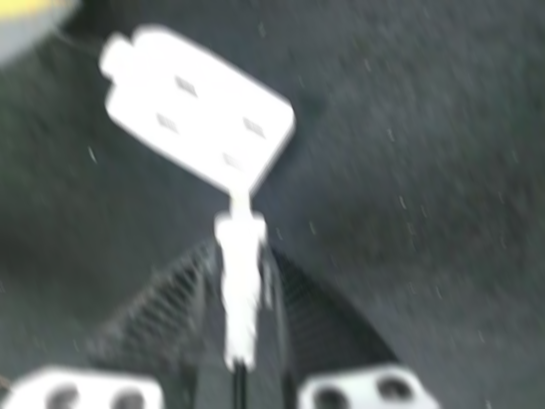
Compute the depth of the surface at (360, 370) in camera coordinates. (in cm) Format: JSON {"estimate_cm": 8.1}
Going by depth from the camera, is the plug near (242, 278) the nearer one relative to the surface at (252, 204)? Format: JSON {"estimate": true}
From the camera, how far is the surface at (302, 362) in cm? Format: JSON {"estimate_cm": 8.5}
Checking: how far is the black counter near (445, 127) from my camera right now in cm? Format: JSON {"estimate_cm": 12.9}
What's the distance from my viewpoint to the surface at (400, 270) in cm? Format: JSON {"estimate_cm": 15.5}
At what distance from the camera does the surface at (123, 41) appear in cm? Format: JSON {"estimate_cm": 11.5}
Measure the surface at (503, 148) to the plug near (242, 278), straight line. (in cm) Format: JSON {"estimate_cm": 9.3}
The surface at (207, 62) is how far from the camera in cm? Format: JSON {"estimate_cm": 11.2}
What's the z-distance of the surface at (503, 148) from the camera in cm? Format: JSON {"estimate_cm": 13.2}
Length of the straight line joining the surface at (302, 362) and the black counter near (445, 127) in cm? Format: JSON {"estimate_cm": 8.7}
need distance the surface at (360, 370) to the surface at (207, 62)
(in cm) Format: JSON {"estimate_cm": 8.6}
